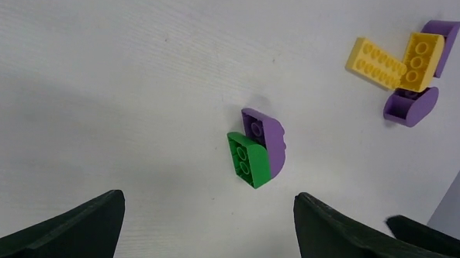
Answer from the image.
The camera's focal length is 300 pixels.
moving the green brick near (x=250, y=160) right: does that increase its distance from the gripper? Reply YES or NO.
YES
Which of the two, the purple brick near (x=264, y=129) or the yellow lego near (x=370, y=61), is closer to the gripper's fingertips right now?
The purple brick
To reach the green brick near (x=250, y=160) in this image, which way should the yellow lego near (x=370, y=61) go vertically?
Down
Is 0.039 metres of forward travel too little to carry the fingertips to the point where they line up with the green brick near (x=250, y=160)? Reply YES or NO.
YES
